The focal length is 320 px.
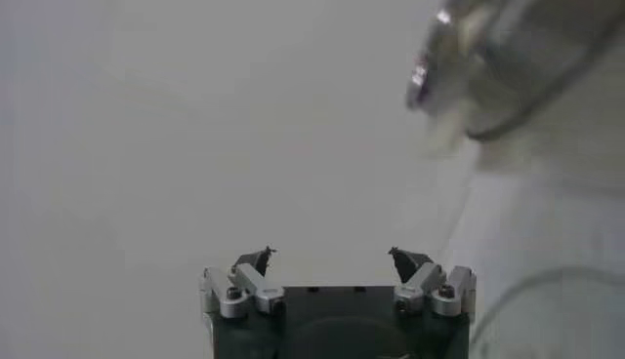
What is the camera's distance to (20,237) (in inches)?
22.86

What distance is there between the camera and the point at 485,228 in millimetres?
484

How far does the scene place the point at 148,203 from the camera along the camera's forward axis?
606 millimetres

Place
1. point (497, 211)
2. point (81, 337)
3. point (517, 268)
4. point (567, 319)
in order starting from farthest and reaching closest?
point (81, 337) → point (497, 211) → point (517, 268) → point (567, 319)

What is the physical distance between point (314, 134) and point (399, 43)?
26.3cm

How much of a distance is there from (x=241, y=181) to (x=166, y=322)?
298 mm

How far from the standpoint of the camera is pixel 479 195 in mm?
543

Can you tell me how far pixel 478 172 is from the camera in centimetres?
57.3

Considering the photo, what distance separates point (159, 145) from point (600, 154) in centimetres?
64.5

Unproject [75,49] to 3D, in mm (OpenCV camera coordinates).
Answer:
(-451, -258, 608)

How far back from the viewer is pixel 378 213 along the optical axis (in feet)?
2.100

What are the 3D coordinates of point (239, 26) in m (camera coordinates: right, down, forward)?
(-0.147, -0.319, 0.647)

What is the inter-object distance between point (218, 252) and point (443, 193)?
0.460 m

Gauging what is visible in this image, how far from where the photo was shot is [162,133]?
61.6 centimetres

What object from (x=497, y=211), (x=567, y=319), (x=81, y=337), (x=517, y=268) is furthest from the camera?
(x=81, y=337)

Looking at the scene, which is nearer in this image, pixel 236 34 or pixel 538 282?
pixel 538 282

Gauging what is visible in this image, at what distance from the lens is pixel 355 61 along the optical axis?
66.3 cm

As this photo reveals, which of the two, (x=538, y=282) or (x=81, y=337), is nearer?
(x=538, y=282)

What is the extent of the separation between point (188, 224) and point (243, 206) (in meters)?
0.108

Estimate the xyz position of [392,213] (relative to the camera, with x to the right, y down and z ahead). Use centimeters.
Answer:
(15.8, 5.6, 64.2)

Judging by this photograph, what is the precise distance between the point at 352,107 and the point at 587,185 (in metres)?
0.427

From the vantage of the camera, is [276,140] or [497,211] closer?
[497,211]

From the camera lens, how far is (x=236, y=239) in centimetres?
61.8
